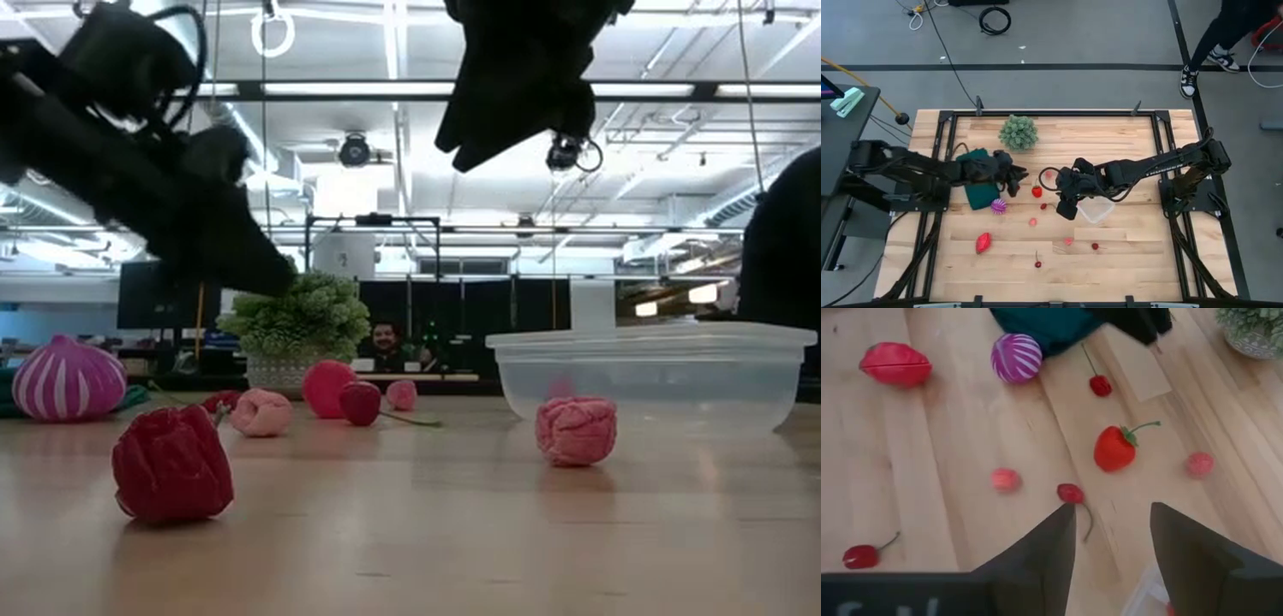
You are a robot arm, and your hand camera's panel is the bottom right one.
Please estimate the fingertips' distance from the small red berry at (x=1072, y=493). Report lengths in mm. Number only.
156

